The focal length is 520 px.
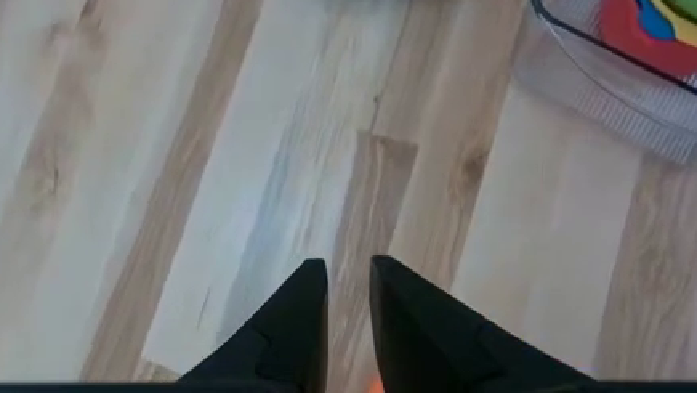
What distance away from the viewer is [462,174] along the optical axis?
33.9cm

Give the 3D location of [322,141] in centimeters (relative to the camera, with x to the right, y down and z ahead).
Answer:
(-1.8, -3.6, 34.4)

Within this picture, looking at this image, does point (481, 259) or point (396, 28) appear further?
point (396, 28)

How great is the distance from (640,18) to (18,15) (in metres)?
0.42

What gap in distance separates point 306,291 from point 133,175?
29.6 centimetres

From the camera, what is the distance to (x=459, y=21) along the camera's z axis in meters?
0.35

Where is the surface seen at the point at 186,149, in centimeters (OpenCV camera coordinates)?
(-11.1, -3.2, 34.6)

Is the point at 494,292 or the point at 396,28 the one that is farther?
the point at 396,28

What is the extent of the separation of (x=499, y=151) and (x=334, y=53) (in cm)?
12.6

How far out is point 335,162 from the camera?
34.2 centimetres

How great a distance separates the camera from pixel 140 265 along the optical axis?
0.34 metres

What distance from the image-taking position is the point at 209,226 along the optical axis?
33.8 cm

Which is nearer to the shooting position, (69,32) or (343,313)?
(343,313)

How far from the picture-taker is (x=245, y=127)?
347mm

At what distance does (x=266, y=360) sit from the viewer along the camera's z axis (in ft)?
0.20

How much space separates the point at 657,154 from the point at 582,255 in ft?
0.26

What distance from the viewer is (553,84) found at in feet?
1.14

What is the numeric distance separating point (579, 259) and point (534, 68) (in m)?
0.12

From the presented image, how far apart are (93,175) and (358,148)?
184 millimetres

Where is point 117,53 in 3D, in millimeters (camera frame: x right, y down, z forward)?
(-167, -103, 358)

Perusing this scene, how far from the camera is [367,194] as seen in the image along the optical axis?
1.111ft
